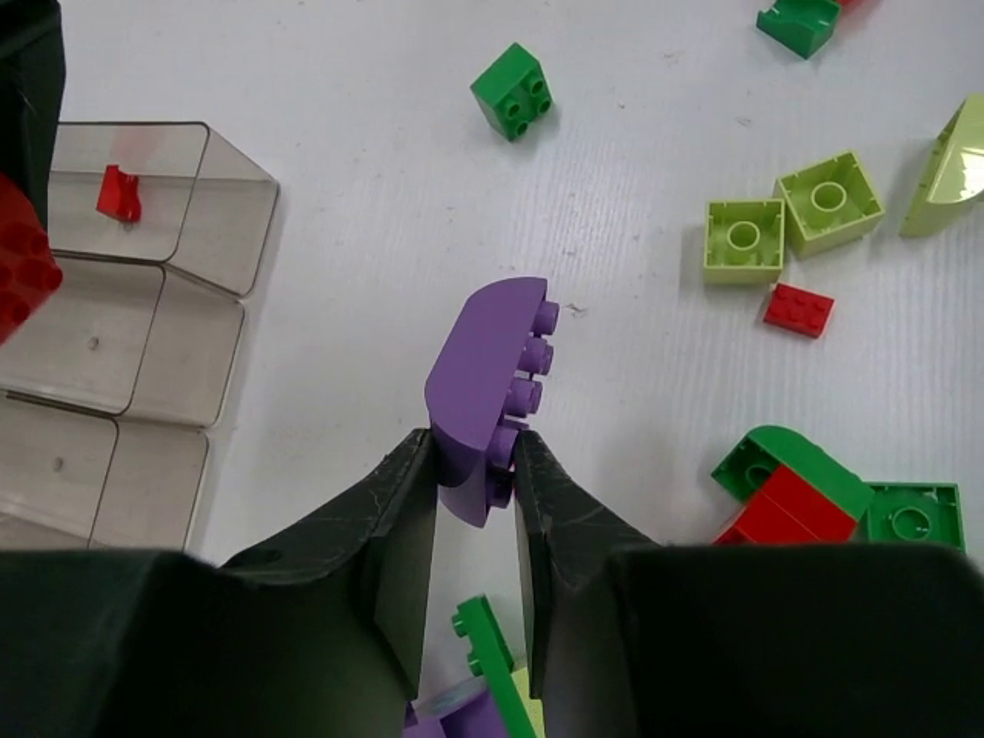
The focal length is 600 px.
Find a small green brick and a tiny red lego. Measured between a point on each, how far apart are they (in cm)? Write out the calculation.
Small green brick: pixel (832, 200), depth ≈ 25.5 cm
Tiny red lego: pixel (801, 311), depth ≈ 25.4 cm
Offset across the image ≈ 5.0 cm
Depth offset = 25.5 − 25.4 = 0.1 cm
Distance = √(offset across the image² + depth offset²) = √(5.0² + 0.1²) = 5.0 cm
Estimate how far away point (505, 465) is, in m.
0.140
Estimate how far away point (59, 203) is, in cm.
41.8
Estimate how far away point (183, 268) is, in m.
0.305
